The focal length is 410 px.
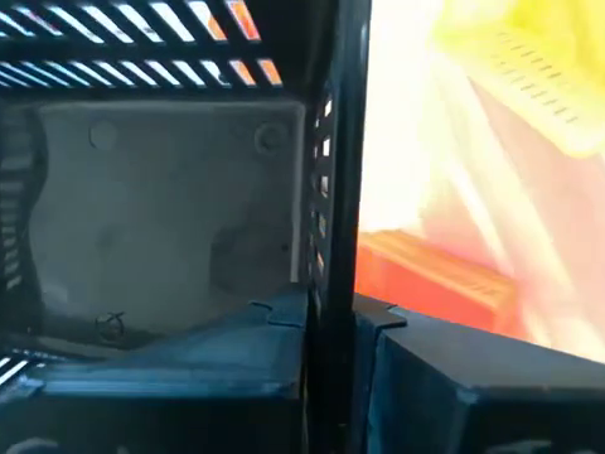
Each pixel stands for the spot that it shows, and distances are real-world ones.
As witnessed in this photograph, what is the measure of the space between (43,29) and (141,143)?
68 mm

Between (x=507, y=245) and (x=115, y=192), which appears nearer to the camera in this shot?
(x=115, y=192)

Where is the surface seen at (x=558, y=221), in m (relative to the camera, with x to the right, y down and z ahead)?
(0.170, -0.004, 0.284)

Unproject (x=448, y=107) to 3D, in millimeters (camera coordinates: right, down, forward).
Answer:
(111, -91, 321)

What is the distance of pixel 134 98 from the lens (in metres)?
0.20

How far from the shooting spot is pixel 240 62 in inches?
6.55

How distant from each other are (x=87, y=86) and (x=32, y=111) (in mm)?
48

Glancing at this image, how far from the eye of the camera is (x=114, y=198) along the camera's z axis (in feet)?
0.70

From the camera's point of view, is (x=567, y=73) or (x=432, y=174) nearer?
(x=567, y=73)

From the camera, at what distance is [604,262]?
270 mm

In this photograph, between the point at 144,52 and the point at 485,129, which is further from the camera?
the point at 485,129

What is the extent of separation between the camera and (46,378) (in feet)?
0.12

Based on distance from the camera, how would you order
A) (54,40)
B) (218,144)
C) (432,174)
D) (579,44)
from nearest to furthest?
(54,40), (218,144), (579,44), (432,174)

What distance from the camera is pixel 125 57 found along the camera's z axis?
0.17 m

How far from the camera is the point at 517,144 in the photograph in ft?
0.95

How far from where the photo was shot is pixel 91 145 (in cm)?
21.2

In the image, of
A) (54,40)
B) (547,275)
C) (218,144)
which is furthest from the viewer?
(547,275)

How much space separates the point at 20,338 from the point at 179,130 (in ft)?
0.51

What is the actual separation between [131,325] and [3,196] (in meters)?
0.11

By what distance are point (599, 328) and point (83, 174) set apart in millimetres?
340

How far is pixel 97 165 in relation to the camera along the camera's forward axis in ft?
0.70

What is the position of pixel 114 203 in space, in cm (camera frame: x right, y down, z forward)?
(-10.3, -1.3, 21.4)

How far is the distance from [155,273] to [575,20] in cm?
27.0
